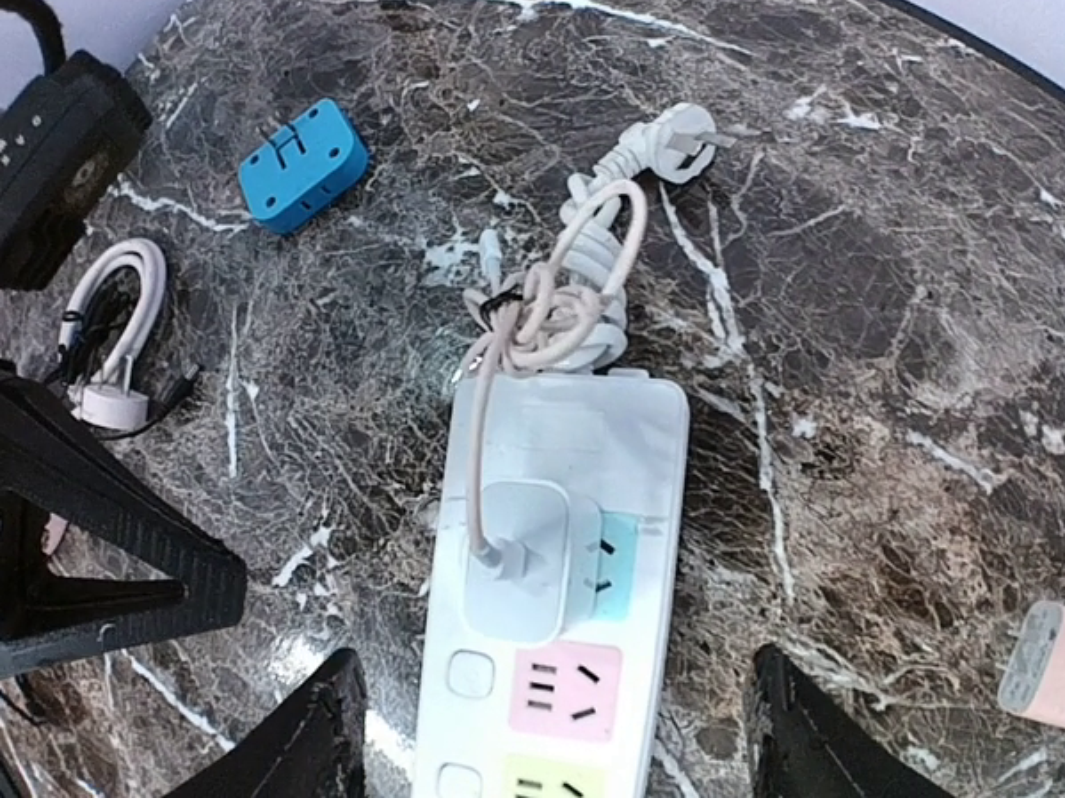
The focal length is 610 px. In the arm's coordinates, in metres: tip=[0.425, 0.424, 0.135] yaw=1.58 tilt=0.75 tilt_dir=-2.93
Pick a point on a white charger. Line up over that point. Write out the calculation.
White charger: at (530, 558)
Spot straight below the gripper: (608, 621)
Gap right in the picture ≈ -0.015 m
Gap up in the picture ≈ 0.020 m
Picture right, in the arm's axes = (cos(yaw), sin(yaw)) = (cos(1.58), sin(1.58)) = (-0.009, 1.000)
Picture up, in the arm's axes = (-sin(yaw), cos(yaw)) = (-1.000, -0.009)
Move = gap right * picture right + gap up * picture up = -0.015 * (-0.009, 1.000) + 0.020 * (-1.000, -0.009) = (-0.020, -0.015) m
Goal = tip + move = (0.425, 0.424) + (-0.020, -0.015) = (0.405, 0.409) m
Distance to move = sqrt((-0.020)^2 + (-0.015)^2) = 0.025 m
Lined up before moving (within 0.02 m)? 0.025 >= 0.02, so no
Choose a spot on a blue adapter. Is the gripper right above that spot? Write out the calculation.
Blue adapter: at (303, 164)
Spot straight below the gripper: (608, 621)
Gap right in the picture ≈ -0.144 m
Gap up in the picture ≈ 0.198 m
Picture right, in the arm's axes = (cos(yaw), sin(yaw)) = (cos(1.58), sin(1.58)) = (-0.009, 1.000)
Picture up, in the arm's axes = (-sin(yaw), cos(yaw)) = (-1.000, -0.009)
Move = gap right * picture right + gap up * picture up = -0.144 * (-0.009, 1.000) + 0.198 * (-1.000, -0.009) = (-0.197, -0.146) m
Goal = tip + move = (0.425, 0.424) + (-0.197, -0.146) = (0.228, 0.278) m
Distance to move = sqrt((-0.197)^2 + (-0.146)^2) = 0.245 m
Lined up (within 0.02 m)? 0.245 >= 0.02, so no
